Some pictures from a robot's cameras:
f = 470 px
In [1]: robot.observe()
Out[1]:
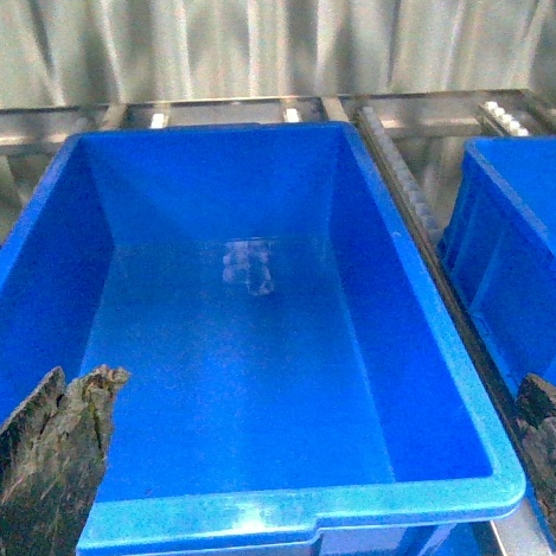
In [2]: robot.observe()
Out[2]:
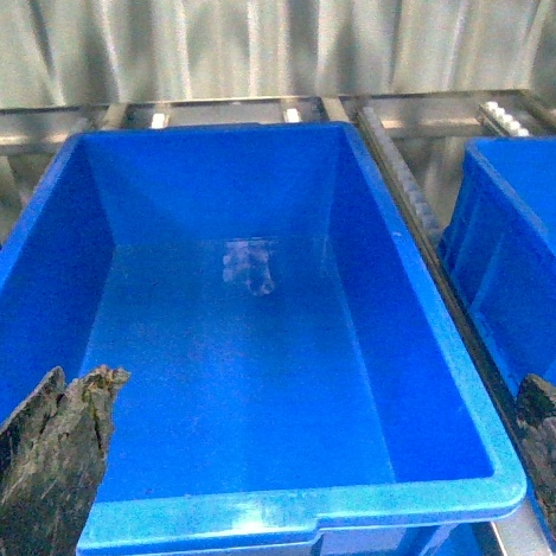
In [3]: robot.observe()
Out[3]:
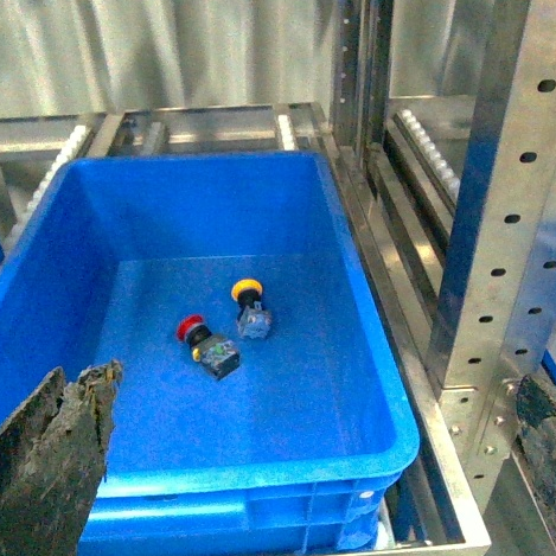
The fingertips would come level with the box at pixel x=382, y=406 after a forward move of 6.7 inches.
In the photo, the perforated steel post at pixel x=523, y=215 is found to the right of the gripper.
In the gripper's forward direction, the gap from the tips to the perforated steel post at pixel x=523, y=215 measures 9.3 inches.
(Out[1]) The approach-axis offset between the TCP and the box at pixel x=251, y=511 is 2.7 inches.
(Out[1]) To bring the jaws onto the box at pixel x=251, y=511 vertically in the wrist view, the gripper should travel 5.8 inches down.
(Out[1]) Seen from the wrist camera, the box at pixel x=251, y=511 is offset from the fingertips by 0.8 inches to the left.
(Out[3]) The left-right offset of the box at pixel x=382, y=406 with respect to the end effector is 2.7 inches to the right.
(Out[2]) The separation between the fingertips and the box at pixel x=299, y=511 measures 6.4 inches.
